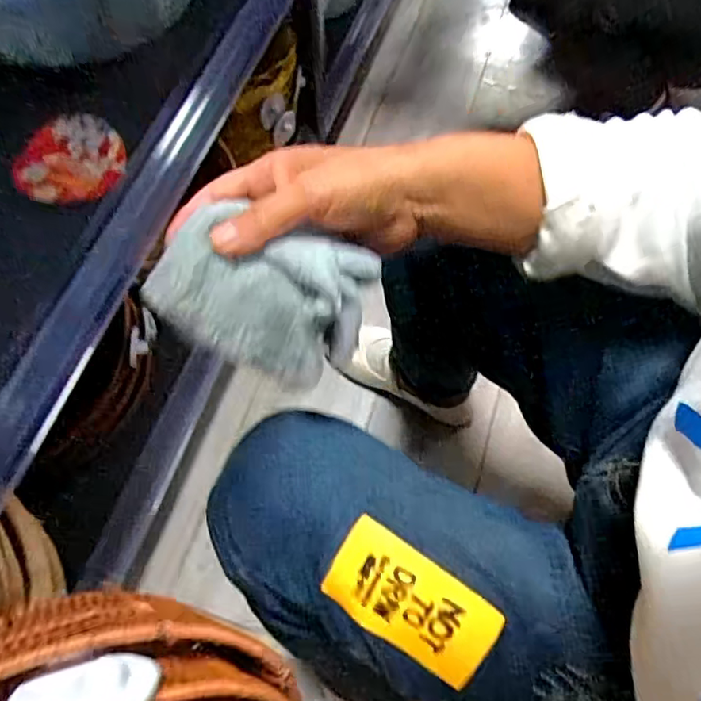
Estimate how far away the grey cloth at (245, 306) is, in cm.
31.8
